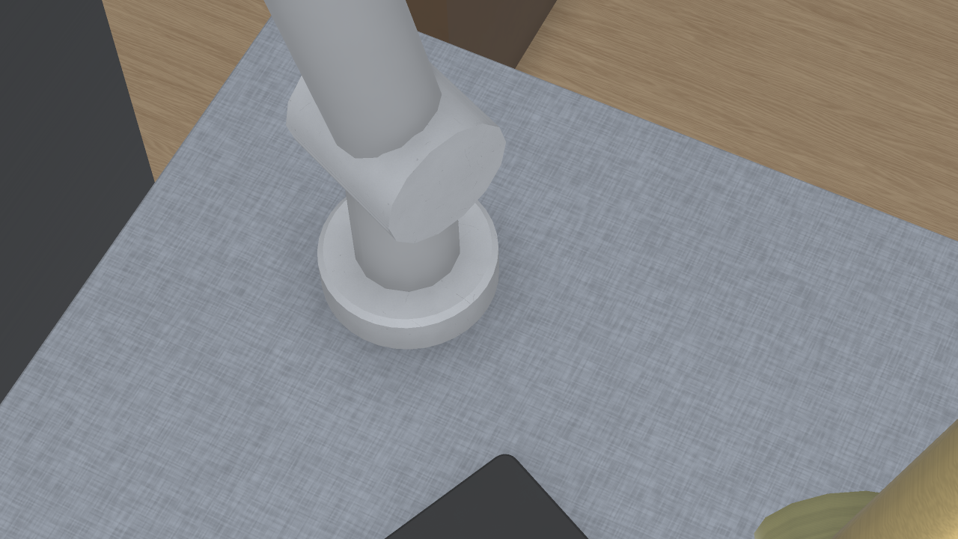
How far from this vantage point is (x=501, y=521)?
4.012 ft

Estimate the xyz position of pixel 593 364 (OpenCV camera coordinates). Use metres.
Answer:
(0.072, 0.060, 1.290)

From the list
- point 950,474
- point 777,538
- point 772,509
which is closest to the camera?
point 950,474

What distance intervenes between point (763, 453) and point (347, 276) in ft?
0.92

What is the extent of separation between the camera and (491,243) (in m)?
1.30

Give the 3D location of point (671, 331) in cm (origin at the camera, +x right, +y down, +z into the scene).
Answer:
(12.2, 3.9, 130.1)

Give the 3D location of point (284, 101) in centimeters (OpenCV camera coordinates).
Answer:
(-13.3, -11.5, 140.2)

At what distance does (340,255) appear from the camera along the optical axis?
51.00 inches

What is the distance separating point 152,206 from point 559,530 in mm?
358

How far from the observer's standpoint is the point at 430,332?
128.0cm

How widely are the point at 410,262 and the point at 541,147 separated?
16.9 cm

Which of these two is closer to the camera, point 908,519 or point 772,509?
point 908,519

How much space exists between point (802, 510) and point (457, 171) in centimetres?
49.9

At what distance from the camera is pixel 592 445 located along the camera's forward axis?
1261 mm

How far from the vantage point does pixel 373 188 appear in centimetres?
115.2

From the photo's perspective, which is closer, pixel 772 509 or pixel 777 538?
pixel 777 538

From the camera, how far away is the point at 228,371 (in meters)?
1.29

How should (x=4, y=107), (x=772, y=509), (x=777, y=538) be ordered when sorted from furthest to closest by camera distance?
(x=4, y=107)
(x=772, y=509)
(x=777, y=538)

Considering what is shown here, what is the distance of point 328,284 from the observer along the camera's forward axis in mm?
1288

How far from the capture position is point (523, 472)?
48.78 inches

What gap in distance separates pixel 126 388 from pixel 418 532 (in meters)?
0.21

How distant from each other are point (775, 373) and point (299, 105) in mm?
346

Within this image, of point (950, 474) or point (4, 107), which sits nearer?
point (950, 474)
